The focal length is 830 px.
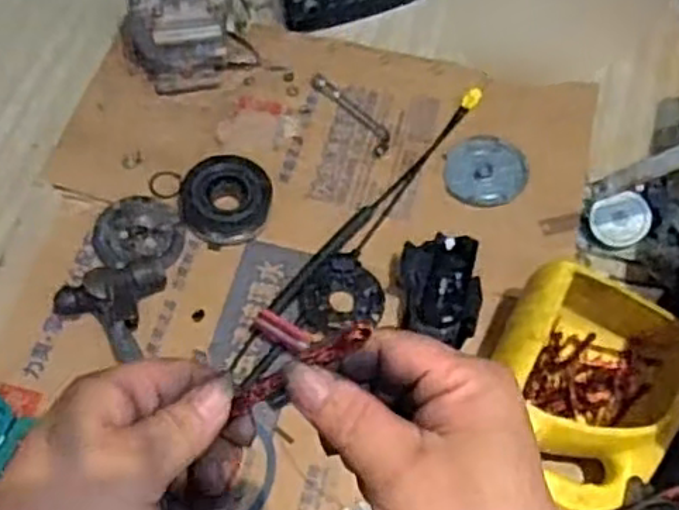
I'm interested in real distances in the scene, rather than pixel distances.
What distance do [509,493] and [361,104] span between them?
2.819 ft

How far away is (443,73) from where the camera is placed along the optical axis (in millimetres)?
1134

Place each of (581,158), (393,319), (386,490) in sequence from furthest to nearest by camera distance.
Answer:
1. (581,158)
2. (393,319)
3. (386,490)

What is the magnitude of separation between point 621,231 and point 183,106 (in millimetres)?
561

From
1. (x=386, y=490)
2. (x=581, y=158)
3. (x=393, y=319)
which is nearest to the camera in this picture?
(x=386, y=490)

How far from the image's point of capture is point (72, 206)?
98.3 centimetres

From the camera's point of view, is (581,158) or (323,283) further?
(581,158)

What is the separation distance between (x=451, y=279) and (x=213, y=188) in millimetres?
296

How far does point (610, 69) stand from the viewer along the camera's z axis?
3.884ft

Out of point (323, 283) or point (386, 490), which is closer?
point (386, 490)

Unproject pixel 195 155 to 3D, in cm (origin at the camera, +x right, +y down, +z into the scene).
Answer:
(-18.3, -12.1, 104.3)

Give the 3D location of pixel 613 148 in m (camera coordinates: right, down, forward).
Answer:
(0.345, -0.129, 1.111)

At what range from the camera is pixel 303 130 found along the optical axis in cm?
107.2

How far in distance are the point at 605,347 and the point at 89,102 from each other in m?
0.694

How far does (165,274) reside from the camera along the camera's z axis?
0.900 meters

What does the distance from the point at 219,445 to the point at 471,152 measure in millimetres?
791

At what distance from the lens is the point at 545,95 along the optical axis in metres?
1.097

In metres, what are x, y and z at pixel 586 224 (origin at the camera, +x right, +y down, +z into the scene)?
(0.286, -0.031, 1.009)

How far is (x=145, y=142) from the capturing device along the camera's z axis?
1.046m

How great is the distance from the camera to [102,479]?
262 millimetres

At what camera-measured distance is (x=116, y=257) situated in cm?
94.4

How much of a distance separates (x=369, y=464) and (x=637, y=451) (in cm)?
59.3
